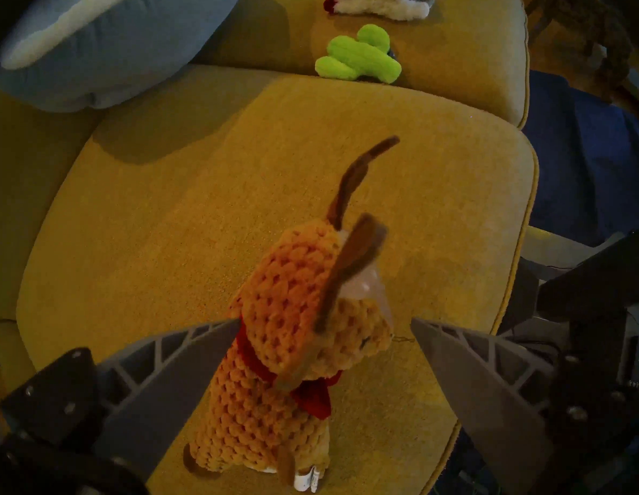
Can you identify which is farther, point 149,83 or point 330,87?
point 149,83

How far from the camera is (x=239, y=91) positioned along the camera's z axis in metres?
0.325

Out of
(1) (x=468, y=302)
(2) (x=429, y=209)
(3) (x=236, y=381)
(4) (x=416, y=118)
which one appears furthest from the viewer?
(4) (x=416, y=118)

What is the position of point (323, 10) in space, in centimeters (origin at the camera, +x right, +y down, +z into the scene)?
(0.5, -38.1, 36.7)

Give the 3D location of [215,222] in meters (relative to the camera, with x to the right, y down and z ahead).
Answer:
(-0.101, -0.025, 0.249)

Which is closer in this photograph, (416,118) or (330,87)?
(416,118)

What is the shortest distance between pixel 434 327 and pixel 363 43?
367mm

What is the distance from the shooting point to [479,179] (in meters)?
0.223

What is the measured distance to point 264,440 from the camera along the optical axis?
112mm

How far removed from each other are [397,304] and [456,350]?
0.115 meters

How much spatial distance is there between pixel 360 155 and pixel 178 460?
30.8 cm

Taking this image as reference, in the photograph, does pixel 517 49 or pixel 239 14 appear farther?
pixel 239 14

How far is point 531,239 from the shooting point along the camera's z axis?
743 mm

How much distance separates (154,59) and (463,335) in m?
0.407

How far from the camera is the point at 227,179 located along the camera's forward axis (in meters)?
0.265

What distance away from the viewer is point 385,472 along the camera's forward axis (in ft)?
0.521

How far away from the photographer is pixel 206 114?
1.033ft

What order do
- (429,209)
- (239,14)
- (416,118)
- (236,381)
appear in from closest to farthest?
(236,381) < (429,209) < (416,118) < (239,14)

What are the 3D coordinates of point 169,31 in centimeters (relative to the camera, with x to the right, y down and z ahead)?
(-17.1, -24.6, 24.7)

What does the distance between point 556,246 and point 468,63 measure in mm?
735

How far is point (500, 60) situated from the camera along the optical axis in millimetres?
297

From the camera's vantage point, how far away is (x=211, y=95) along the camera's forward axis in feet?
1.087

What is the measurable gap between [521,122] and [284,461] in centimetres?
45.2
